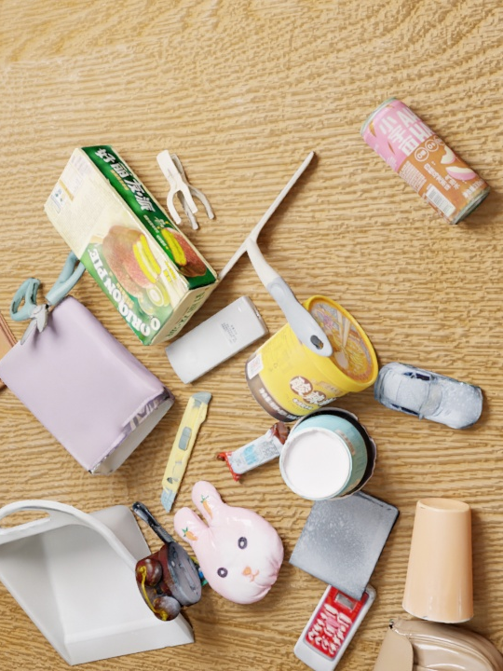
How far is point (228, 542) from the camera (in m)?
1.06
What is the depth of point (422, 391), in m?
0.94
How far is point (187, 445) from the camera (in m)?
1.11
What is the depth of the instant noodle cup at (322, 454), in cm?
96.8
